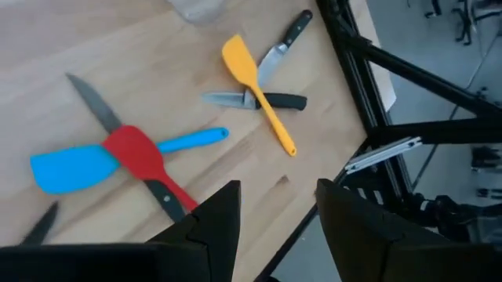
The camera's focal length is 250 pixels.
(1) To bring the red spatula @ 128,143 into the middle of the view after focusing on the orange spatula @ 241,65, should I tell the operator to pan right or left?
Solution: left
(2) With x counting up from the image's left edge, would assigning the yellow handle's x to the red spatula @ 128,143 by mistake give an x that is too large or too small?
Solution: too large
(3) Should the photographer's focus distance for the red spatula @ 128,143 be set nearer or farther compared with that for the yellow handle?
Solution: nearer
